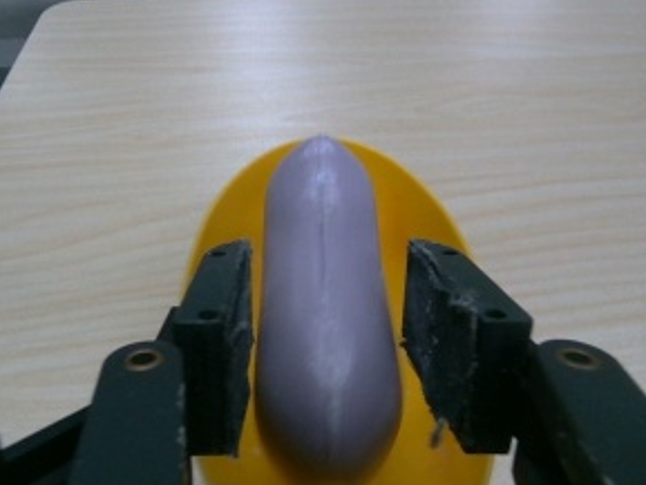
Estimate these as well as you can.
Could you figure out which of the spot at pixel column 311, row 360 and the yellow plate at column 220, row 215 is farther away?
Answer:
the yellow plate at column 220, row 215
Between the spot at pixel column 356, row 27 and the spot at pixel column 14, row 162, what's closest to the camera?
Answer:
the spot at pixel column 14, row 162
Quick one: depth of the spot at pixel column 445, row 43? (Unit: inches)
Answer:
12.9 in
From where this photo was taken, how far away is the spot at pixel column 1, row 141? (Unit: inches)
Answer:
9.5 in
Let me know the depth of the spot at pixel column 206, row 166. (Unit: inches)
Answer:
9.3 in
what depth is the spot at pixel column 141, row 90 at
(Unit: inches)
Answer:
10.9 in
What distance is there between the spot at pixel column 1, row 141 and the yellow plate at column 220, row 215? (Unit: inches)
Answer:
6.6 in
